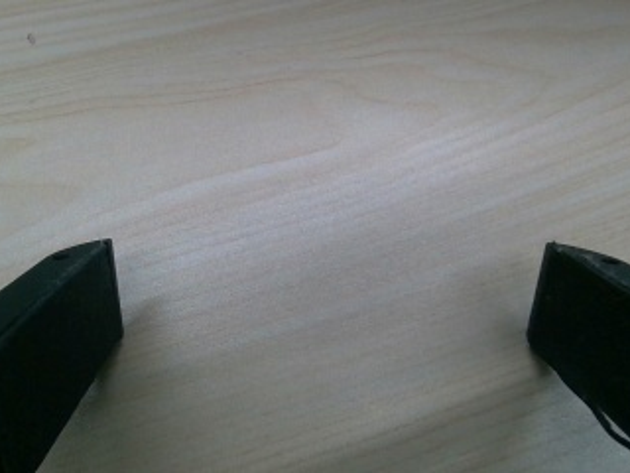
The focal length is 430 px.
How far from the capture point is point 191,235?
0.358ft

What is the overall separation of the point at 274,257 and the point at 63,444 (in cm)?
6.2

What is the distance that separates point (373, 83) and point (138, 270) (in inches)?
3.56

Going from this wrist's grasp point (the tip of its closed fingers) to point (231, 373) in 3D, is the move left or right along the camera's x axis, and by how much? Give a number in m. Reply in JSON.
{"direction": "left", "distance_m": 0.021}

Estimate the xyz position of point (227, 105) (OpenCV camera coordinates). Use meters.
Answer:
(-0.027, -0.040, 0.129)

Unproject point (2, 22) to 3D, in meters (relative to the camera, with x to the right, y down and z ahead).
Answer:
(-0.109, -0.075, 0.141)

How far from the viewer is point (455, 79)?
13.9cm

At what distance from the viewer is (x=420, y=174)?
12.2 cm

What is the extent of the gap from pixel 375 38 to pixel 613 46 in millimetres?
80

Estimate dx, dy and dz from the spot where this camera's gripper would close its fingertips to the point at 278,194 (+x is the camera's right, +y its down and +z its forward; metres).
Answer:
(-0.012, -0.019, 0.002)

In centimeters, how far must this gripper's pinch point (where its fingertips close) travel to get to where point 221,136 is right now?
4.8

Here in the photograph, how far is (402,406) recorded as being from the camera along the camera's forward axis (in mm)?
95

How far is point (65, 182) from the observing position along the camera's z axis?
114mm

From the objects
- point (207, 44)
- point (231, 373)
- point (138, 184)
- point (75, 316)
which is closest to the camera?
point (75, 316)

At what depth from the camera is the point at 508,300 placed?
0.351ft

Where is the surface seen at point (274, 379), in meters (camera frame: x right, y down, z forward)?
(-0.009, 0.032, 0.095)

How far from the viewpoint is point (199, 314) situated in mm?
100

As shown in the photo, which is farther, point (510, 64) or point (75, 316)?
point (510, 64)

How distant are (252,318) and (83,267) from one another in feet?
0.133

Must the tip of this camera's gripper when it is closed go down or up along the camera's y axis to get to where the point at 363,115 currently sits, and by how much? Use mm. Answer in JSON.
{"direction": "up", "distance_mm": 44}

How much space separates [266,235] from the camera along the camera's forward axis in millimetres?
110

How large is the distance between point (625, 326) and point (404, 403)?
0.045 meters

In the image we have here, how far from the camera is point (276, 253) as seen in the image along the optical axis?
4.27 inches

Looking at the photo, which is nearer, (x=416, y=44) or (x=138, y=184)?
(x=138, y=184)

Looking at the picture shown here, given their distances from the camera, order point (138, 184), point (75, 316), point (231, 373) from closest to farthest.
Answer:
1. point (75, 316)
2. point (231, 373)
3. point (138, 184)

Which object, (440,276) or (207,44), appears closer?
(440,276)

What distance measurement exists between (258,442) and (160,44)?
0.413 feet
